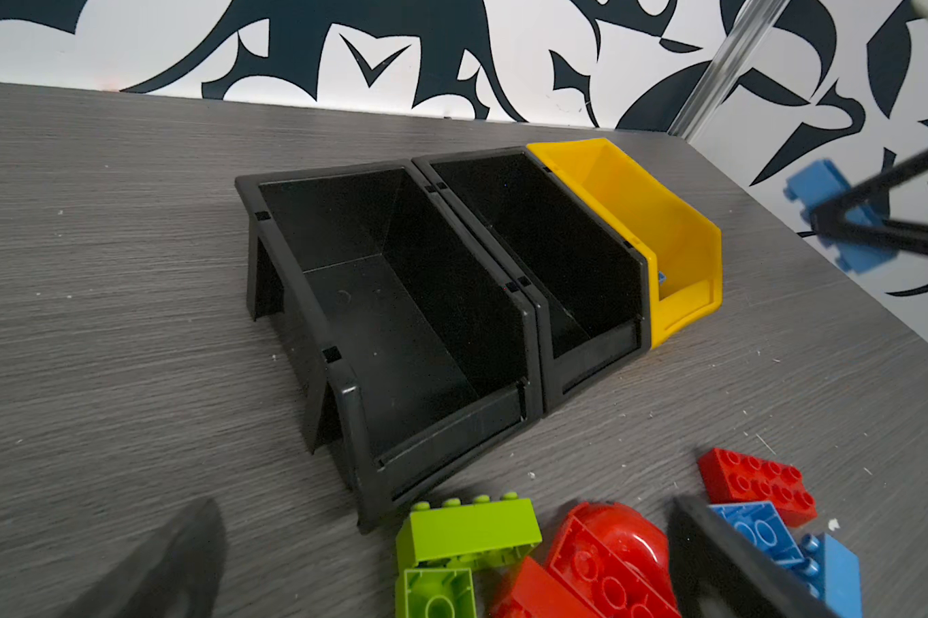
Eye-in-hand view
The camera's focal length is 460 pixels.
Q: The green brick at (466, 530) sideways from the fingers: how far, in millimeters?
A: Right 14 millimeters
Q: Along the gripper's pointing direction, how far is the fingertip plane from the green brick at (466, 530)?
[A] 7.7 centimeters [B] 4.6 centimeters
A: A
